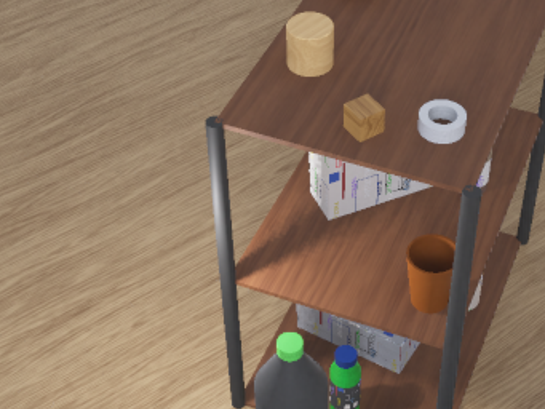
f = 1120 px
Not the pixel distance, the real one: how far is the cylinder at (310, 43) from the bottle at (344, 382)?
0.50 m.
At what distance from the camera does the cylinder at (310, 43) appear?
1.24 m.
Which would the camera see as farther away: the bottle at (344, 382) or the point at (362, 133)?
The bottle at (344, 382).
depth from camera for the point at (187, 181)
1.92 m.
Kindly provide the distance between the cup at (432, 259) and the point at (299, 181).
0.25 m.
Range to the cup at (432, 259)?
1.36 m.
